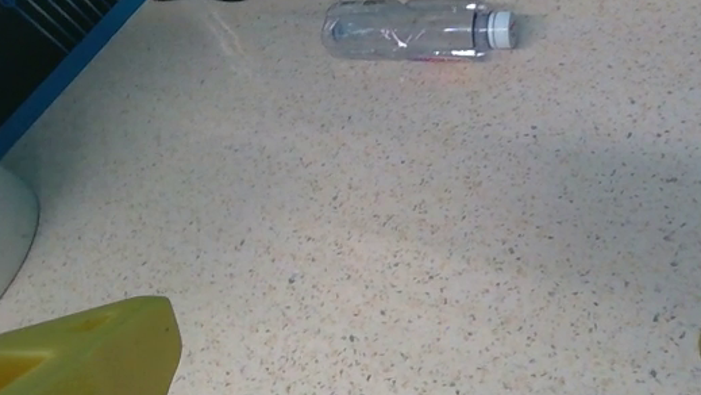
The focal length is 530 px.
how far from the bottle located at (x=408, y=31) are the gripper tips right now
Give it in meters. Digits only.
0.400
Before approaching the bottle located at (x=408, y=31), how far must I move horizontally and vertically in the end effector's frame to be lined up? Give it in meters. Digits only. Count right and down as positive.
(-0.023, 0.062)
